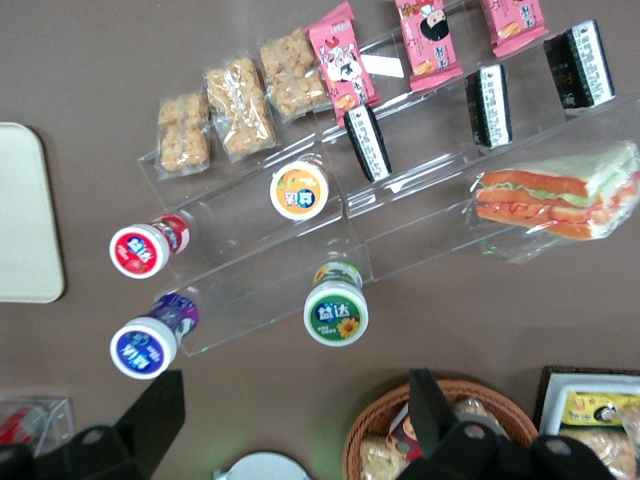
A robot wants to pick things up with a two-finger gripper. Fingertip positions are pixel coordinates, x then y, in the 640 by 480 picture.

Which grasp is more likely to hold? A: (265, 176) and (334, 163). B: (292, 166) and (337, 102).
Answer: A

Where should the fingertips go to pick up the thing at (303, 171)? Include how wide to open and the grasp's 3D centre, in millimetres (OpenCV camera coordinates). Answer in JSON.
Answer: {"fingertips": [[276, 161], [329, 214]], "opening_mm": 76, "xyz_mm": [-22, -53, 393]}

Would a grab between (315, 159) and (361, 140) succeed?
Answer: No

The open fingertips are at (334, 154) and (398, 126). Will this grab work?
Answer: Yes

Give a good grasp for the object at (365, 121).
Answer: [[344, 153], [390, 134]]

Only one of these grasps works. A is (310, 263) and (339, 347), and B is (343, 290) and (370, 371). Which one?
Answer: A

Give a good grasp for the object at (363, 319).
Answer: [[295, 300], [378, 305]]

